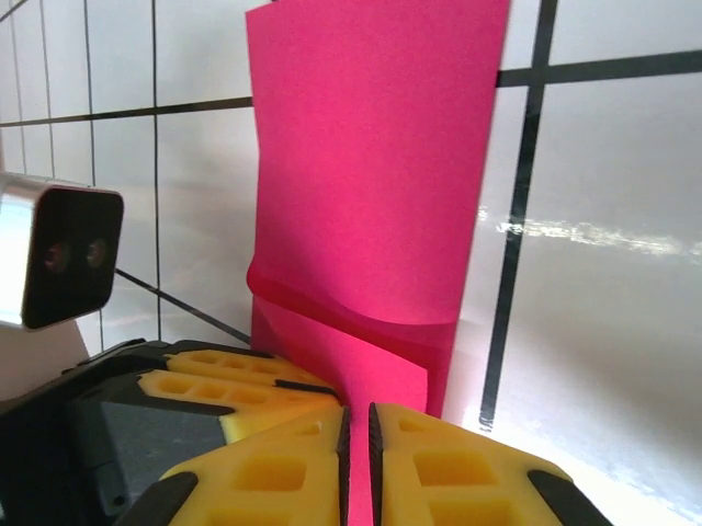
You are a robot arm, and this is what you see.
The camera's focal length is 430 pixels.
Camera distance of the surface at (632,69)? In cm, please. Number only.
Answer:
8.7
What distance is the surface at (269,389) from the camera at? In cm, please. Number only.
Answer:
13.9
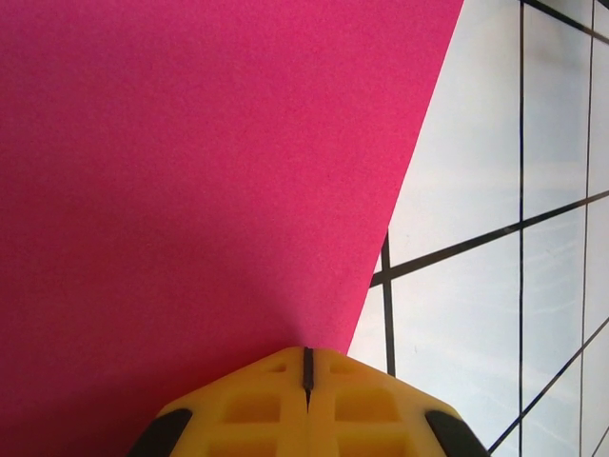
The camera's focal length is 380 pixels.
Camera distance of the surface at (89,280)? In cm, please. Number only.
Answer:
6.3
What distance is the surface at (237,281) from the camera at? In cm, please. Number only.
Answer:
8.1
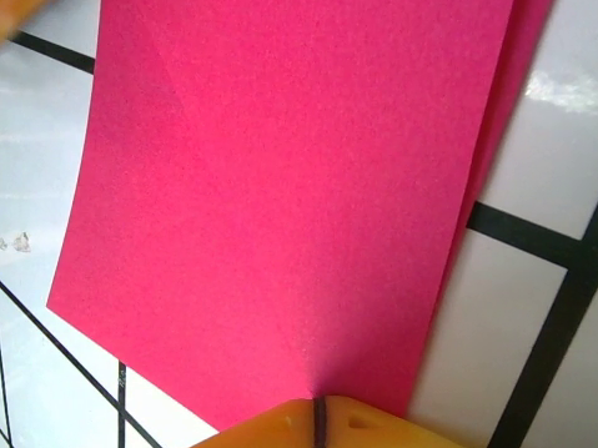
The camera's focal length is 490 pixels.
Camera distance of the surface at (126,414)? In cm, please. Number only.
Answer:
15.2
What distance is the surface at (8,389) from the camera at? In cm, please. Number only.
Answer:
22.9
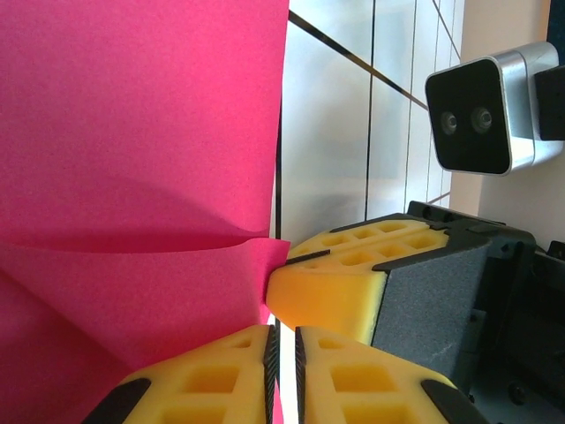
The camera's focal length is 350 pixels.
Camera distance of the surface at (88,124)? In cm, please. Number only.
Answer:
7.1
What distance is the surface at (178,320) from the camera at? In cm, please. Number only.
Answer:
8.7
